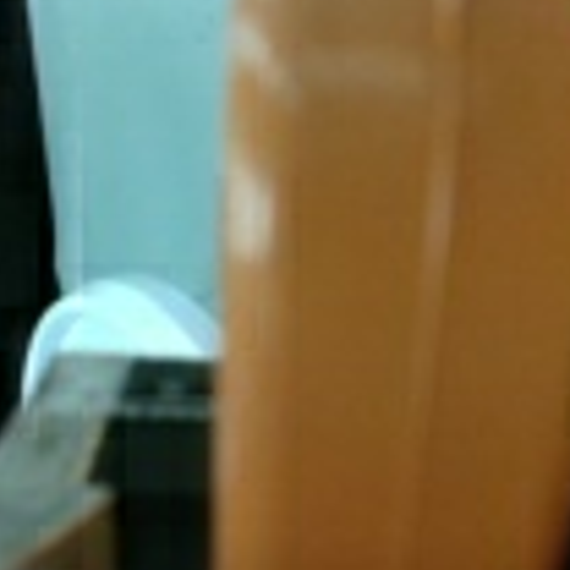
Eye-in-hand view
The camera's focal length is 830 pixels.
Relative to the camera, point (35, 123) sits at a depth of 60.2 centimetres.
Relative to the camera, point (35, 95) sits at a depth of 59.7 centimetres.
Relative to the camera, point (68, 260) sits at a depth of 55.7 centimetres.
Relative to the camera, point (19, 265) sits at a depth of 63.8 centimetres.
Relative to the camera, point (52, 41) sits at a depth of 52.5 centimetres.
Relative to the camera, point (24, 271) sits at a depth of 64.1 centimetres.
